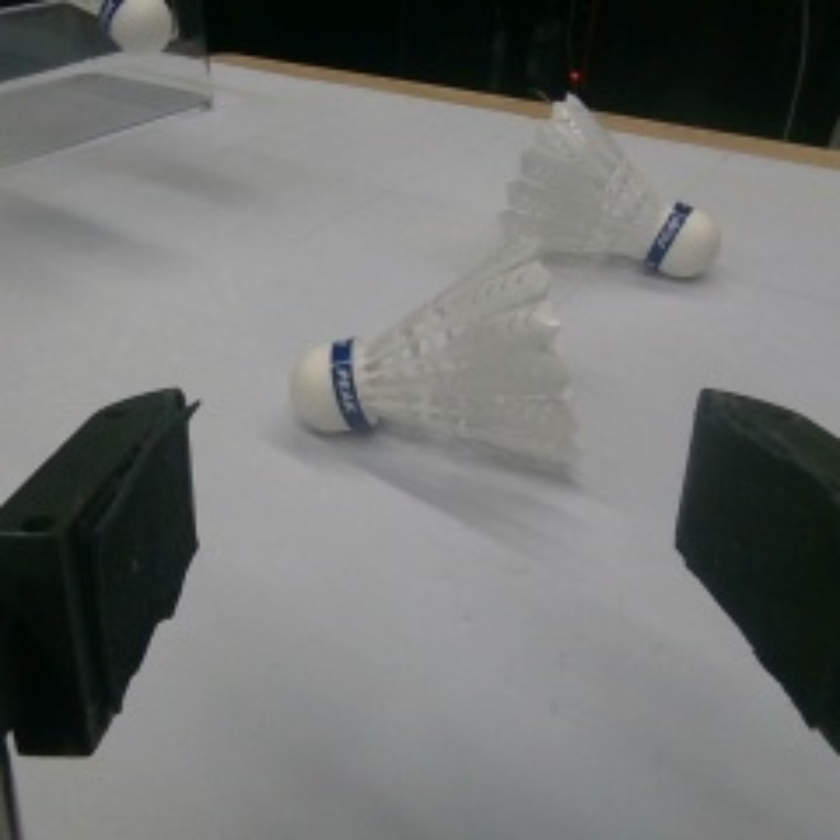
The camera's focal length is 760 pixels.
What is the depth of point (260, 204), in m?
0.366
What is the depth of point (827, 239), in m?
0.320
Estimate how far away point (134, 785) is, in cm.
14.1
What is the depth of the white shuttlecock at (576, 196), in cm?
28.8
